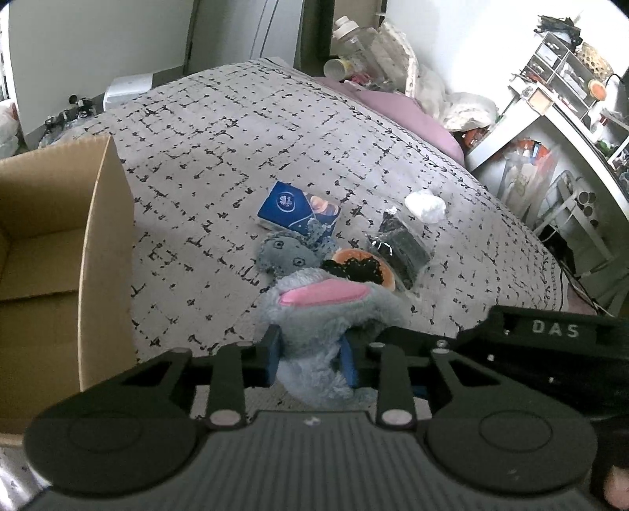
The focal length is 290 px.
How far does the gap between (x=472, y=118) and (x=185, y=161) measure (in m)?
0.607

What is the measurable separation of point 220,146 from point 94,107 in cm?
103.9

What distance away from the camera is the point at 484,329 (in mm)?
99

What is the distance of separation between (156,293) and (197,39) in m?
1.487

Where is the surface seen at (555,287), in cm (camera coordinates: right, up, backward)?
(42.4, -4.3, -37.6)

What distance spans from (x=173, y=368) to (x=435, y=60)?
40.08 inches

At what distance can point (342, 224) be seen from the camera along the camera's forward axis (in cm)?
30.4

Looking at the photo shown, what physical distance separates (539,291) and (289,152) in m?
0.421

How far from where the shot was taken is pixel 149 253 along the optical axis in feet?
0.732

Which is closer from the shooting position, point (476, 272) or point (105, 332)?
point (105, 332)

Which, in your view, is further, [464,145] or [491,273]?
[464,145]

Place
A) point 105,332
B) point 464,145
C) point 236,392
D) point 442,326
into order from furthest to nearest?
point 464,145 > point 442,326 > point 105,332 > point 236,392

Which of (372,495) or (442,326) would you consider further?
(442,326)

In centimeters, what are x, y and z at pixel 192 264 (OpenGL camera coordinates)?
(-9.8, -0.2, -22.8)

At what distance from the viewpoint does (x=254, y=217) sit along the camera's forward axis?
0.276m

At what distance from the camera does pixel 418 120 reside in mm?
519

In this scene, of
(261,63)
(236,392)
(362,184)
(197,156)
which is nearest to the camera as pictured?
(236,392)

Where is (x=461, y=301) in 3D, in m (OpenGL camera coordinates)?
(0.158, -0.041, -0.277)

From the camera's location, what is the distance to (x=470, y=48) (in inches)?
24.16

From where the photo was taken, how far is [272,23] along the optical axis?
875mm

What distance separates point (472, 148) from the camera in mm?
595

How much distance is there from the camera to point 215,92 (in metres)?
0.367
